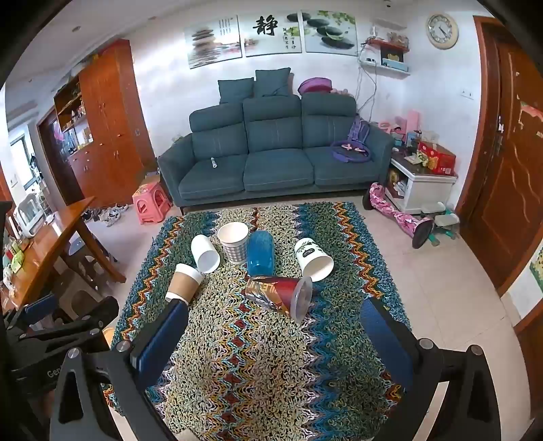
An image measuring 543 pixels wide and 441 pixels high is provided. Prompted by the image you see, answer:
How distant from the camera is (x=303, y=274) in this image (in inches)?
16.92

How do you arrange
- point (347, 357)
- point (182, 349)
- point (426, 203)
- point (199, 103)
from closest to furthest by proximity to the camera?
point (347, 357) < point (182, 349) < point (426, 203) < point (199, 103)

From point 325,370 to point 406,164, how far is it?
5.759 feet

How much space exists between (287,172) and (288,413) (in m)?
1.538

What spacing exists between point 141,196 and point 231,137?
105.2 centimetres

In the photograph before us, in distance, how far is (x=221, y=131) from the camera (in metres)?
1.841

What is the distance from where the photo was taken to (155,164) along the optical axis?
2.146m

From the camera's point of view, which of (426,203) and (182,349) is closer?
(182,349)

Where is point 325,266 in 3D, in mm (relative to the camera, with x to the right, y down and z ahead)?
(110, 59, 447)

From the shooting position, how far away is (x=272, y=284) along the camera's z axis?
14.64 inches

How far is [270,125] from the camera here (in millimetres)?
1820

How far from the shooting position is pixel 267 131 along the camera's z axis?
184.5cm

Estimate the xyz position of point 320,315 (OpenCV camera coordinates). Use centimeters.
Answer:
(8.9, 14.8, 38.5)

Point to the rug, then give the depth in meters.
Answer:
[255, 373], 0.306 meters

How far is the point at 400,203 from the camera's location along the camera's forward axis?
5.102 feet

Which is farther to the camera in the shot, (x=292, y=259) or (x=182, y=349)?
(x=292, y=259)

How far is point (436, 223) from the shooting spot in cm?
122.7

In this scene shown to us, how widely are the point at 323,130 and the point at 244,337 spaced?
1963mm
